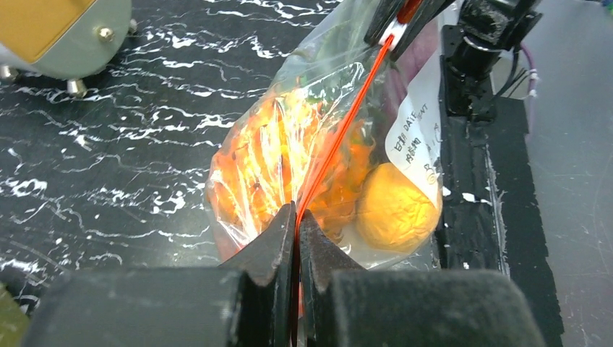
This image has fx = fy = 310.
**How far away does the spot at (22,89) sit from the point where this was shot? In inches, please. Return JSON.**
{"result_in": 19.3}

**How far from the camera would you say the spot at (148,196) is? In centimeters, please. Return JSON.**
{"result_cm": 40.1}

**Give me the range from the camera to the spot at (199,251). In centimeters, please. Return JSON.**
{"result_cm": 36.6}

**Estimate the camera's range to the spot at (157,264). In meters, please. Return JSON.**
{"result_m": 0.360}

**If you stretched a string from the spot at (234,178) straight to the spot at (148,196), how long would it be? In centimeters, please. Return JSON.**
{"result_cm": 28.4}

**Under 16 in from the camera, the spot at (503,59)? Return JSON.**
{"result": false}

